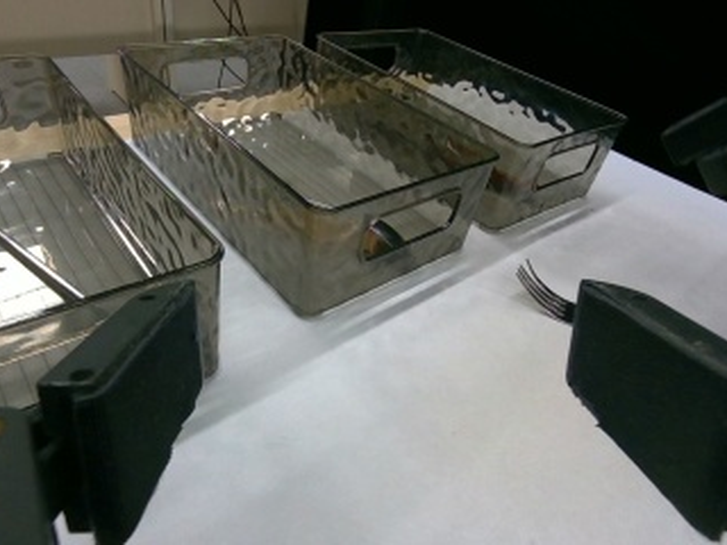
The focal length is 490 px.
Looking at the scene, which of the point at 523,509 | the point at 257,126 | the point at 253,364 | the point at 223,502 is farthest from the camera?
the point at 257,126

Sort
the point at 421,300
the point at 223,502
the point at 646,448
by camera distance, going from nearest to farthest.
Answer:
the point at 646,448, the point at 223,502, the point at 421,300

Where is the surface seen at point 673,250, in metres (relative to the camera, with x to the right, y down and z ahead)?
(0.262, -0.018, 0.423)

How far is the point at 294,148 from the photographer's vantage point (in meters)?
0.45

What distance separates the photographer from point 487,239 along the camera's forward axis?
38.8 cm

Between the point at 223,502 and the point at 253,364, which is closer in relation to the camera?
the point at 223,502

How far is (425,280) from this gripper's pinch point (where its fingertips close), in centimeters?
22.5

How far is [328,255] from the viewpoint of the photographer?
262 millimetres

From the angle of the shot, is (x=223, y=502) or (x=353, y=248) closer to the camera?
(x=223, y=502)

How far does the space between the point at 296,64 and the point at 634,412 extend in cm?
44.6

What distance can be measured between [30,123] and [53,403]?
37.9 centimetres

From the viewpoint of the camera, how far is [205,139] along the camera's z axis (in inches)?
11.98

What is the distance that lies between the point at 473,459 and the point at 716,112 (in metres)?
0.25

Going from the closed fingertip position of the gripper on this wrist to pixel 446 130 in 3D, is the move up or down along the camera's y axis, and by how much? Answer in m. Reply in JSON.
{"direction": "up", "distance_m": 0.108}

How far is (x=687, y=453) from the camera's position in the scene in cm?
7.1

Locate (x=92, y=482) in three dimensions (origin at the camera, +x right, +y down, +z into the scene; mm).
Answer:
(-37, 28, 65)

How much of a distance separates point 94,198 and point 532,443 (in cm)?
31.8

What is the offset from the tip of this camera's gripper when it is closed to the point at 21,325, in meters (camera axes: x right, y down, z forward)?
(-0.119, 0.010, 0.044)

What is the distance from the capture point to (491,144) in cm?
36.5

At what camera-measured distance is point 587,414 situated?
0.882 feet

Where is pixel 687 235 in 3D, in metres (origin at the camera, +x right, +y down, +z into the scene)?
(0.290, -0.034, 0.449)

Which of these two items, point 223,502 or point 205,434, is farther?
point 205,434

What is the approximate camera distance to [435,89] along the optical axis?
0.58 metres

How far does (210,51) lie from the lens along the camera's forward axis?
16.58 inches

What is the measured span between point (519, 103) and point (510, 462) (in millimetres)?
383

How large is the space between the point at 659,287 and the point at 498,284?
0.434 ft

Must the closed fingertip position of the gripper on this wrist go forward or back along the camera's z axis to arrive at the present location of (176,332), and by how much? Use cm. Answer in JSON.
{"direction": "back", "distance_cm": 2.9}
